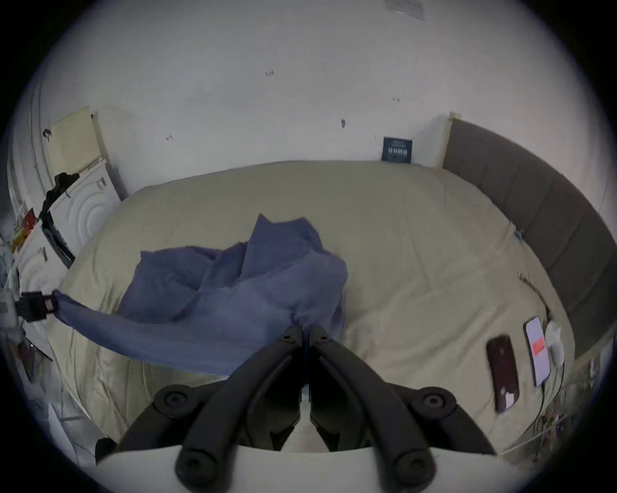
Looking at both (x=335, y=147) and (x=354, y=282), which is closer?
(x=354, y=282)

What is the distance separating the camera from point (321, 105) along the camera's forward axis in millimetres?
699

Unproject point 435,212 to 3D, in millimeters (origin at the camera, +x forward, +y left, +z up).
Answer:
(454, -378, 104)

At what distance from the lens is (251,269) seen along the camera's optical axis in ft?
0.923

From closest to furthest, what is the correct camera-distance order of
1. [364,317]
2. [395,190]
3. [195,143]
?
[364,317], [395,190], [195,143]

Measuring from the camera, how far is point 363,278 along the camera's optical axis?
0.320m

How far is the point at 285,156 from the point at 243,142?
0.237m

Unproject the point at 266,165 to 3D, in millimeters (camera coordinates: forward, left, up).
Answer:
(843, 210, 410)

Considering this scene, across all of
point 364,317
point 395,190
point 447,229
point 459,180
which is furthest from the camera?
point 459,180

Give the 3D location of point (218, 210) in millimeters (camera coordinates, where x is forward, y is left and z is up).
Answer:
(526, 286, 116)

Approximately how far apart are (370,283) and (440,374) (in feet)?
0.666

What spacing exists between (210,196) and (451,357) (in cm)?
81.9

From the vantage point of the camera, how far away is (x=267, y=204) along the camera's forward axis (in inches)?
20.75

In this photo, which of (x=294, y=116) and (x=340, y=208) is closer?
(x=340, y=208)

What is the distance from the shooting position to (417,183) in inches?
23.75

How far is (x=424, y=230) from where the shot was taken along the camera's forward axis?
1.316 ft

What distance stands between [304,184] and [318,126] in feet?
1.345

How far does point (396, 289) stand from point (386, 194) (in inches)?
14.00

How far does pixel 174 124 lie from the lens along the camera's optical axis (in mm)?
686

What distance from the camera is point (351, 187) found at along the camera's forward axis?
585 millimetres

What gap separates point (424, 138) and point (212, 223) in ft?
3.635

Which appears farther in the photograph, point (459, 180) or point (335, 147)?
point (335, 147)

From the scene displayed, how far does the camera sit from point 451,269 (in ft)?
1.018
